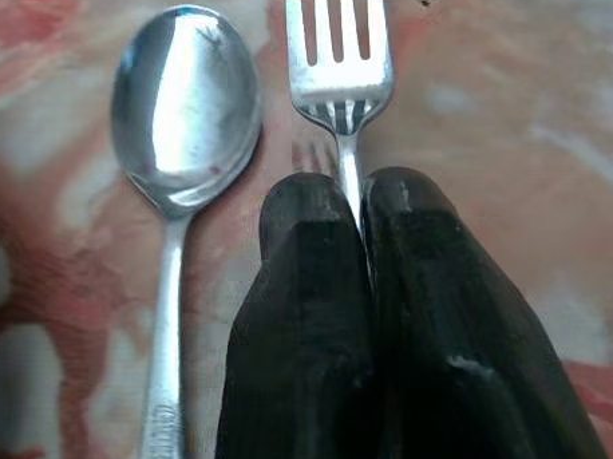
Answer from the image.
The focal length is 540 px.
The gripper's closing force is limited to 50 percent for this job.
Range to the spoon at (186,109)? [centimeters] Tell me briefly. Somewhere near 13 cm.
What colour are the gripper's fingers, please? Black
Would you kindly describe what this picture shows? A metal spoon and a metal fork lie on a mottled reddish-brown and whitish surface, with two dark gripper fingers reaching over the fork's handle.
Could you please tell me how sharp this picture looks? Slightly soft and blurry
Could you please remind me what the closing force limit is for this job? The closing force is limited to 50 percent.
